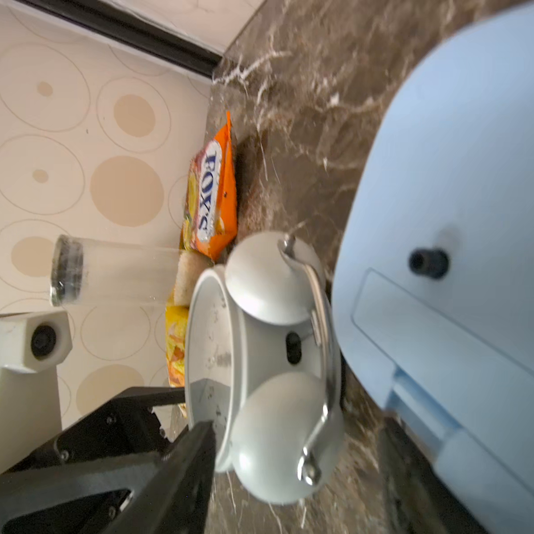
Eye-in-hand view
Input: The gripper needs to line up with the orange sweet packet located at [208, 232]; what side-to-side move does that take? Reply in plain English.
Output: Roughly 9 cm to the left for the orange sweet packet.
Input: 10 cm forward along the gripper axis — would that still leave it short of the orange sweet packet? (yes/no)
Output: yes
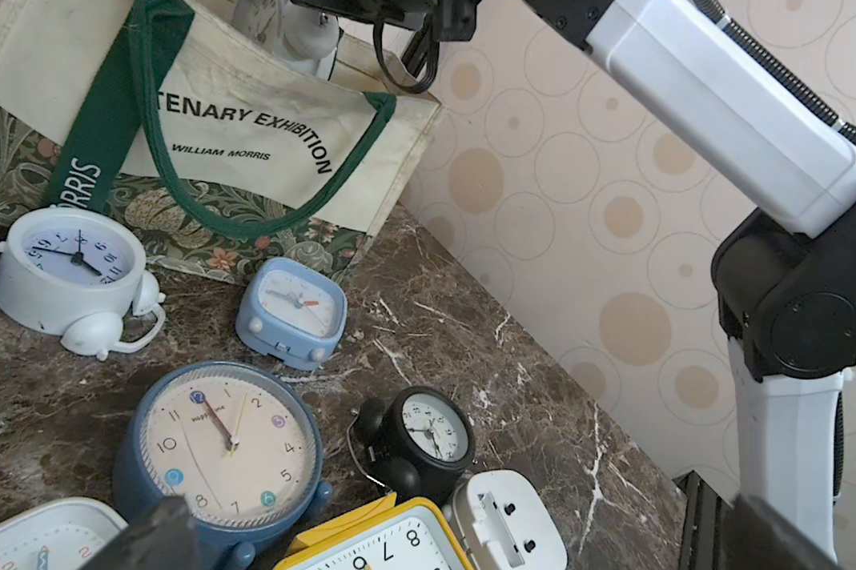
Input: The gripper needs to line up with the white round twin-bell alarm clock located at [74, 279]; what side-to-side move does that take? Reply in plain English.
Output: Roughly 27 cm to the left for the white round twin-bell alarm clock located at [74, 279].
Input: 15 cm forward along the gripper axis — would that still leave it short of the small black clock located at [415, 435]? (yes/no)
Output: yes
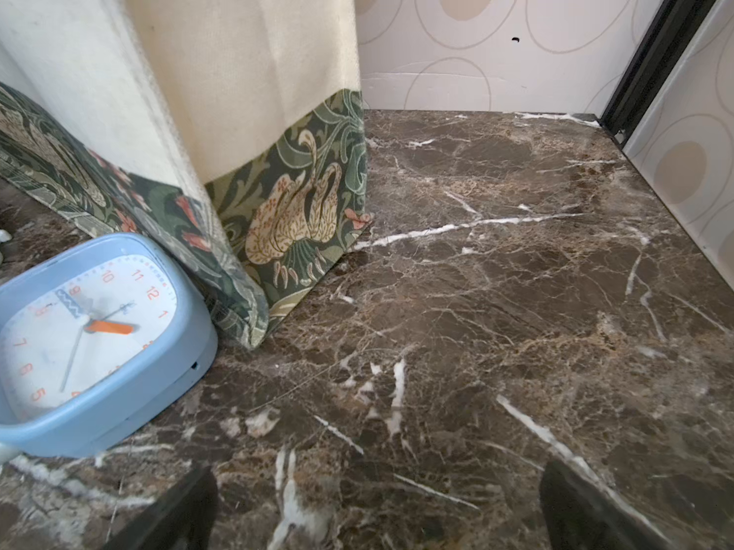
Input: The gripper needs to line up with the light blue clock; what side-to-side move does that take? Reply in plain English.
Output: Roughly 14 cm to the left for the light blue clock.
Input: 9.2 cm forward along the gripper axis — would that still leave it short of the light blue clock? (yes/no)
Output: no
